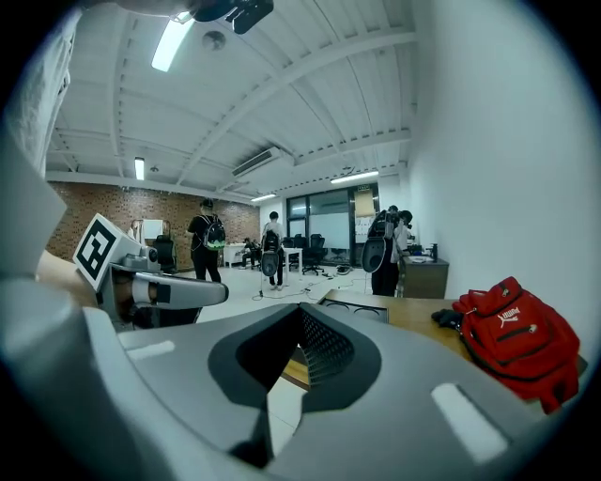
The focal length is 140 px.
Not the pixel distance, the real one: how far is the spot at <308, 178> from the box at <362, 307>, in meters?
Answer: About 4.245 meters.
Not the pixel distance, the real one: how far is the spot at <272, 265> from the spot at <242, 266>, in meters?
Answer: About 2.647 meters.
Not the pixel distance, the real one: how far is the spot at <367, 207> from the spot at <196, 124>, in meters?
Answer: About 4.375 meters.
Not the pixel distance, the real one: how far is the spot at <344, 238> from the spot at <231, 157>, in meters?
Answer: About 3.787 meters.
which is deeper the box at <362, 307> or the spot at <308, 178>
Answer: Probably the spot at <308, 178>.
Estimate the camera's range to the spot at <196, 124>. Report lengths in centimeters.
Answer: The depth is 163.0 centimeters.
